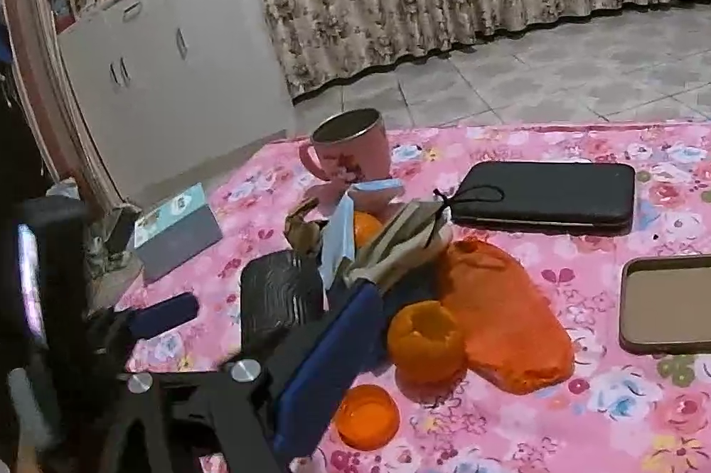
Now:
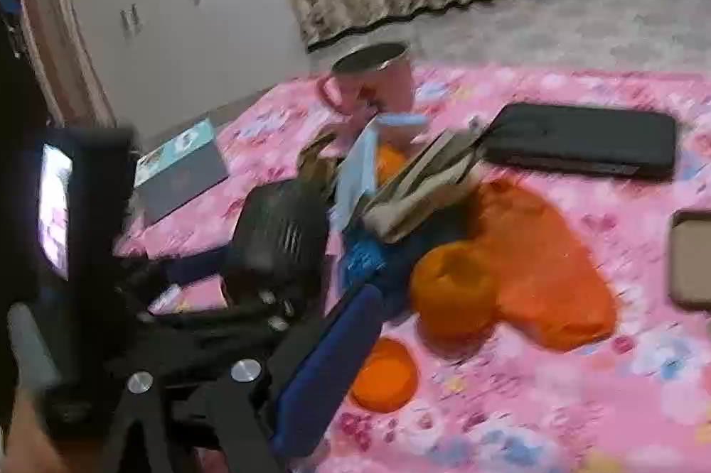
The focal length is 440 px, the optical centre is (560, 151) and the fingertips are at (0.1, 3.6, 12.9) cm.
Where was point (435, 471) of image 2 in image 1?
out of view
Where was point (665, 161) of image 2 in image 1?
[622, 212]
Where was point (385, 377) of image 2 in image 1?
[369, 419]
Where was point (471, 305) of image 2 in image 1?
[442, 355]
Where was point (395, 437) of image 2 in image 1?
[380, 471]
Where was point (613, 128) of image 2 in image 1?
[572, 183]
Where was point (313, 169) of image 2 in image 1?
[300, 233]
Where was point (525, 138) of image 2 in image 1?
[490, 198]
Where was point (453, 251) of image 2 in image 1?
[425, 307]
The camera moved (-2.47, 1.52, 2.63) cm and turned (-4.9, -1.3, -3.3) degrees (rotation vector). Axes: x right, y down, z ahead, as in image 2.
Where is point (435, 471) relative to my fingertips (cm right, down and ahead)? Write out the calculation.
Match in image 1: out of view, so can't triangulate
Depth by eye ≈ 15.5 cm
Right of the camera ≈ -5.7 cm
Down from the camera ≈ 14.7 cm
From the fingertips = (right, down, depth) - fingertips = (-5.7, 14.7, 15.5) - (0.1, 3.6, 12.9) = (-5.8, 11.1, 2.6) cm
Would the fingertips close on that exact spot? no
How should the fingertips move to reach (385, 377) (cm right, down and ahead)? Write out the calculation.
Match in image 1: (369, 419)
Lens distortion: too large to triangulate
Depth by eye ≈ 19.4 cm
Right of the camera ≈ -9.1 cm
Down from the camera ≈ 11.8 cm
From the fingertips = (right, down, depth) - fingertips = (-9.1, 11.8, 19.4) - (0.1, 3.6, 12.9) = (-9.2, 8.2, 6.5) cm
Would the fingertips close on that exact spot? no
